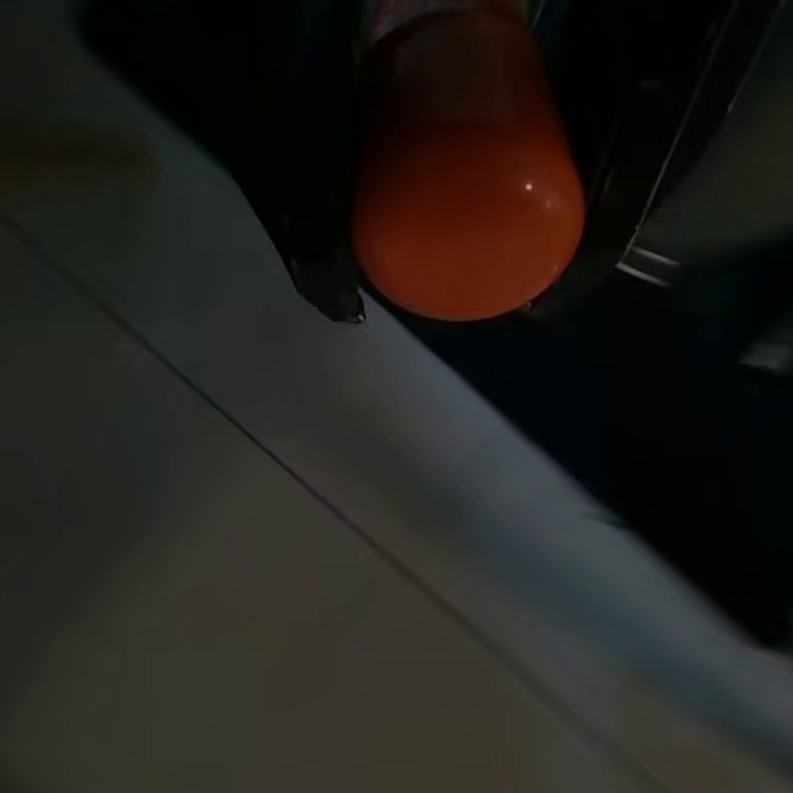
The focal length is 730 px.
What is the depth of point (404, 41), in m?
0.081
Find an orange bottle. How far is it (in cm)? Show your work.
Position in the image: (468, 200)
Opposite edges: (363, 141), (567, 141)
Span in pixels = 567 - 363 = 204 px
Physical span ≈ 2.1 cm
Depth = focal length * physical span / span in pixels = 730 * 2.1 / 204 = 7.5 cm
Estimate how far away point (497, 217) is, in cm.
6.9
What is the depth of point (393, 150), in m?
0.072
